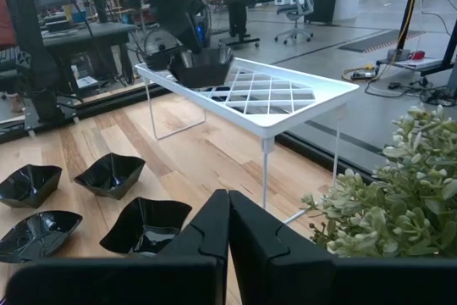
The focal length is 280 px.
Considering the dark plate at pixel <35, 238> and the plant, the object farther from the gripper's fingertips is the dark plate.
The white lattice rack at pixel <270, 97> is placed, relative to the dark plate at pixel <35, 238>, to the right in this shot.
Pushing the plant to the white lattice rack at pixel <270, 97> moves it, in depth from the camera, farther
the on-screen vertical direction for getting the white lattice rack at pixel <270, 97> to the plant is down
